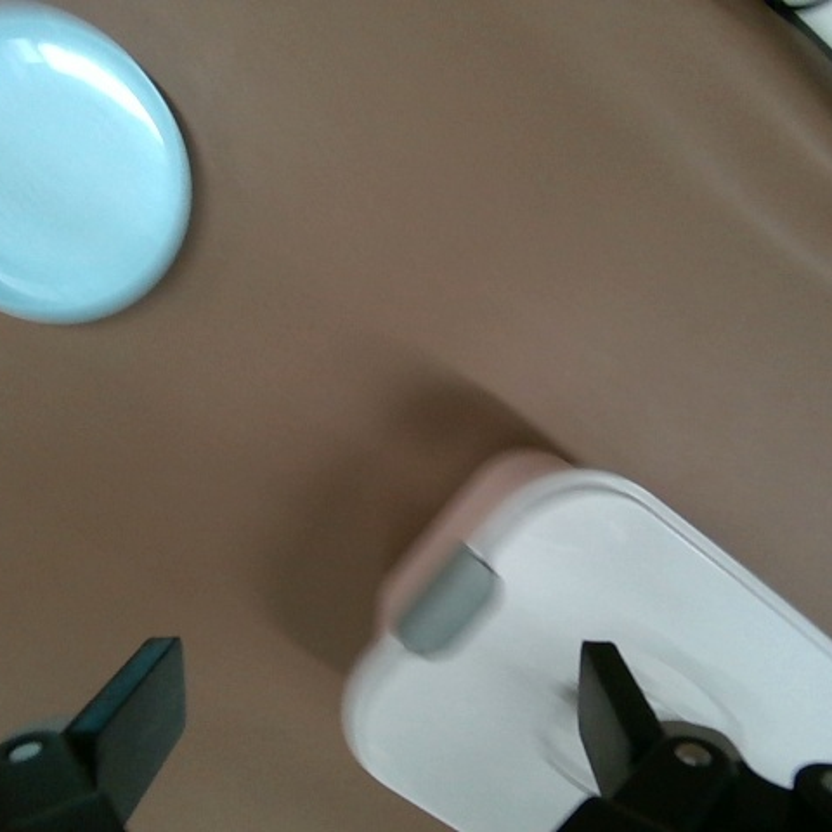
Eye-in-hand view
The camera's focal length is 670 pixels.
[INFO] required lateral move for the light blue plate at pixel x=30, y=155: left
[INFO] gripper line to the light blue plate at pixel x=30, y=155, vertical (wrist cam) (mm; use signs: + is down): -212
[INFO] remaining end effector advance to the light blue plate at pixel x=30, y=155 (mm): 287
